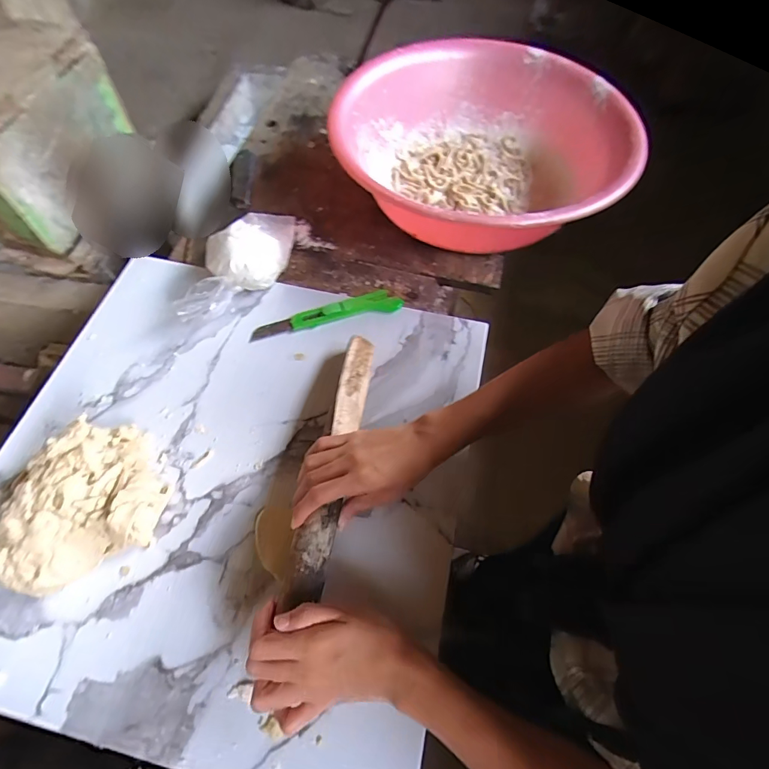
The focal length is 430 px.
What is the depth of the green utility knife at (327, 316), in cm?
54.8
